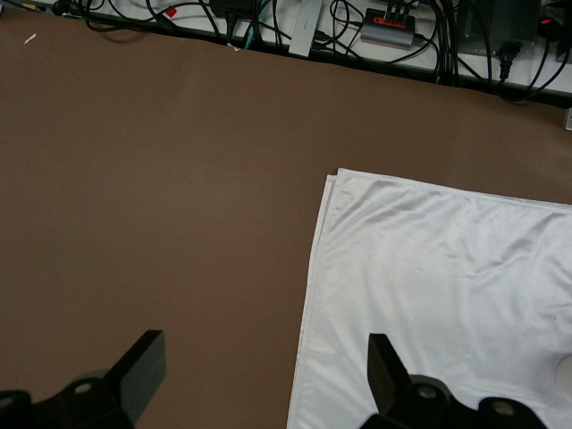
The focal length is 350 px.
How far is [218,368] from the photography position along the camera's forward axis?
63.9 centimetres

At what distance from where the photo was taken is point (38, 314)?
657 millimetres

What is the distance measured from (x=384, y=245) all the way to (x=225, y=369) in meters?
0.372

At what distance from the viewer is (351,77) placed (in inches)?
25.57

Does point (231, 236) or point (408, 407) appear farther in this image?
point (231, 236)

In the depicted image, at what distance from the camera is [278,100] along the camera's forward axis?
2.147 ft

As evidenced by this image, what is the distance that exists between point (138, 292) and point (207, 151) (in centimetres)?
29.8

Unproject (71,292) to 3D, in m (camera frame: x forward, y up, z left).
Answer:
(0.657, -0.142, 0.416)

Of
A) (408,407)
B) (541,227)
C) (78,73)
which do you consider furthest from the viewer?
(78,73)

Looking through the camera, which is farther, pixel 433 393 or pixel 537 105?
pixel 537 105

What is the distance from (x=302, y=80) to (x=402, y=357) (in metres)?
0.542

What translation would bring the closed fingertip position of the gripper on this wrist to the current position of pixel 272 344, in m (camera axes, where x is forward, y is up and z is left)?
(0.472, -0.170, 0.020)

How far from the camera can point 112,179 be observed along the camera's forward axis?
663 millimetres

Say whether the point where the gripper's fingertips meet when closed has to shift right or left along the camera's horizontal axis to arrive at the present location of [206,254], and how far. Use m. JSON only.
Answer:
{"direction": "left", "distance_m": 0.145}

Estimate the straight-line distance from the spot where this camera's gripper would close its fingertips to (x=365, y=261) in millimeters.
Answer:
491

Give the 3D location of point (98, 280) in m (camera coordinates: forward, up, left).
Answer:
(0.656, -0.118, 0.362)

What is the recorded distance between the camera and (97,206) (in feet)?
2.173

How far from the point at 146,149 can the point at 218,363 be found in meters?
0.426

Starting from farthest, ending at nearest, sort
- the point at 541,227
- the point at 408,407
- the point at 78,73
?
1. the point at 78,73
2. the point at 541,227
3. the point at 408,407

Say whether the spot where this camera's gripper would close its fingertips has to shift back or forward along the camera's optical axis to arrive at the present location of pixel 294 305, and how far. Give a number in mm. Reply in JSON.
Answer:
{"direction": "forward", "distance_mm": 473}

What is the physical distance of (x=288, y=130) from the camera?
651 millimetres

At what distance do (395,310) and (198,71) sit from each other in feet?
1.907

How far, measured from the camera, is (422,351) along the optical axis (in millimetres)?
621

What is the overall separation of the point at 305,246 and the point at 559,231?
45.6cm

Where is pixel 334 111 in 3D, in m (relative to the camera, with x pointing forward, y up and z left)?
(0.648, 0.200, -0.086)

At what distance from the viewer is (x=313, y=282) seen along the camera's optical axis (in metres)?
0.636

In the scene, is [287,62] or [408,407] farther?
[287,62]
